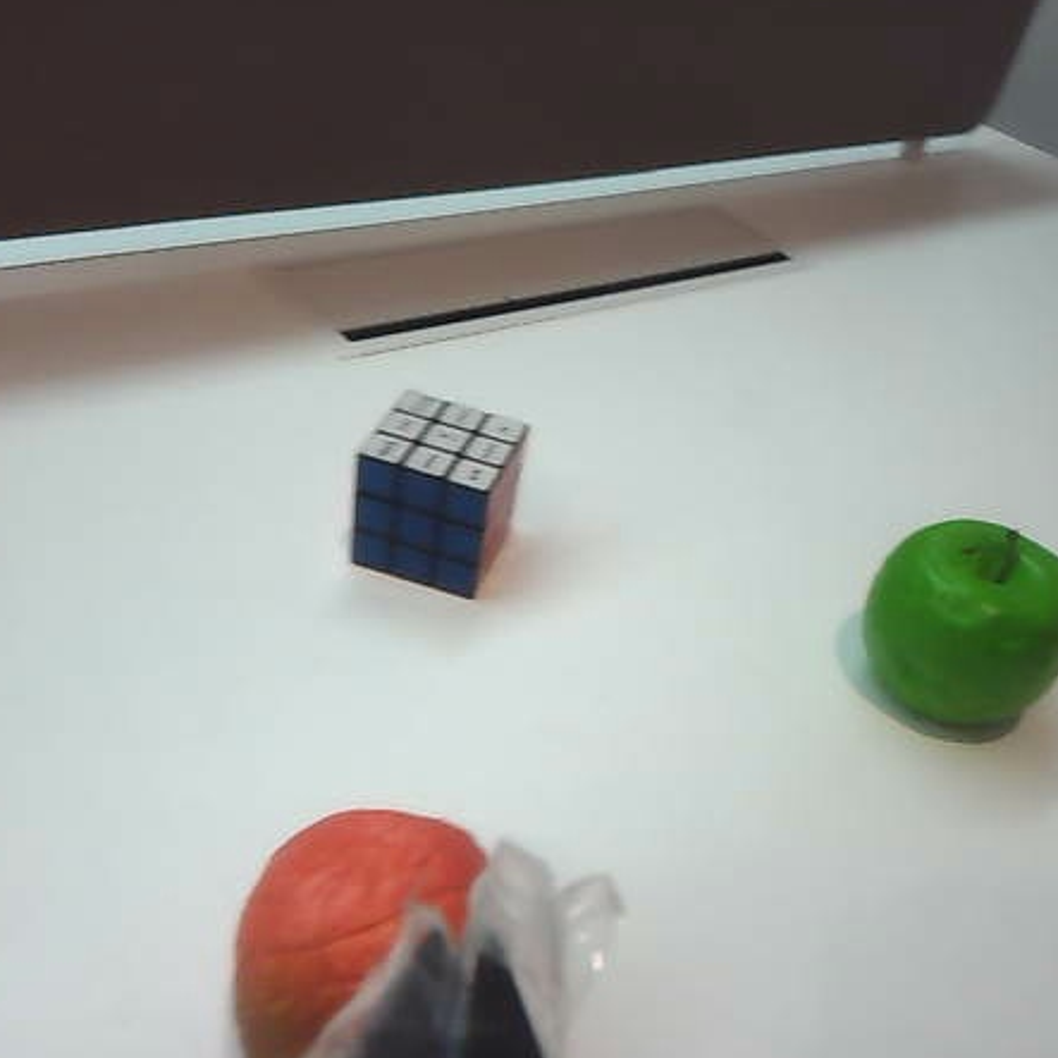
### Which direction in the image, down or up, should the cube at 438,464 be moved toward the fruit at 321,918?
Down.

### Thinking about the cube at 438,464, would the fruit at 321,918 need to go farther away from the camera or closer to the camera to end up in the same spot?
Farther.

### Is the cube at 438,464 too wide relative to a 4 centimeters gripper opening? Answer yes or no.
Yes.

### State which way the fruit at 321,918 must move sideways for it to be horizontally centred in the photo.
Right.

